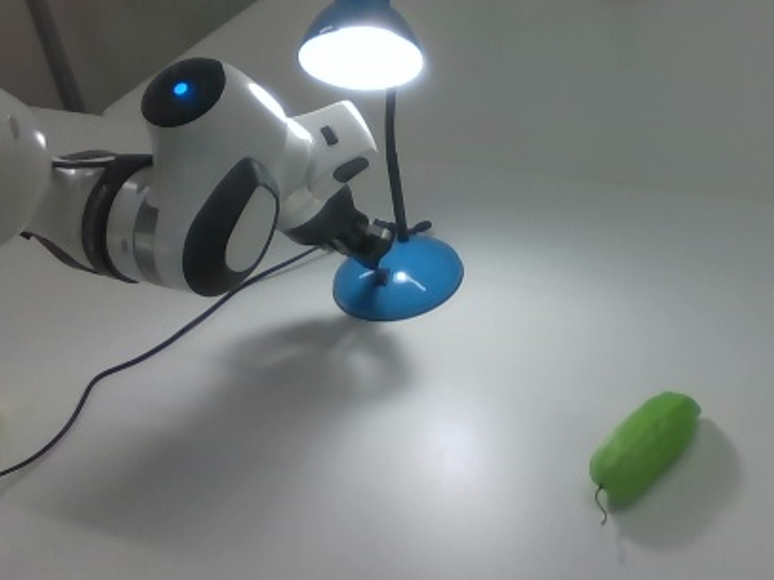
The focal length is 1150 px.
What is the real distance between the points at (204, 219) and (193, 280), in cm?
4.8
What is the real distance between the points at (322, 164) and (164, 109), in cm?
15.6
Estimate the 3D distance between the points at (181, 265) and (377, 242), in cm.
25.9
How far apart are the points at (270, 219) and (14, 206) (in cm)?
25.6
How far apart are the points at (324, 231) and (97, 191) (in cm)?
21.2
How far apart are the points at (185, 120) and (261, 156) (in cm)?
7.5
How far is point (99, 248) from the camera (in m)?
0.90
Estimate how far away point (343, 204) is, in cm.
104.5
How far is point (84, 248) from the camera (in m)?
0.91
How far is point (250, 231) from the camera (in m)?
0.90
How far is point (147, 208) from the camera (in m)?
0.88
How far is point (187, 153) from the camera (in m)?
0.87
